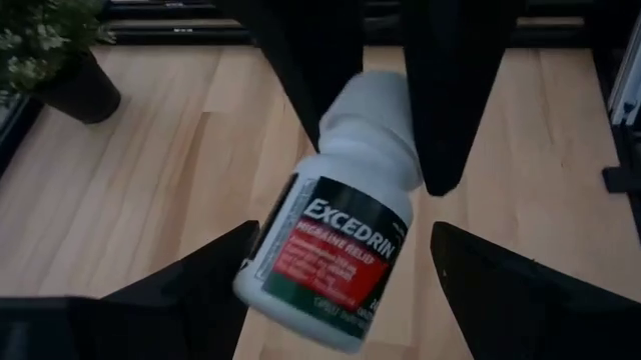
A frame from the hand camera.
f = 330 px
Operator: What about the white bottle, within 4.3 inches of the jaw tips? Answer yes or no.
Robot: yes
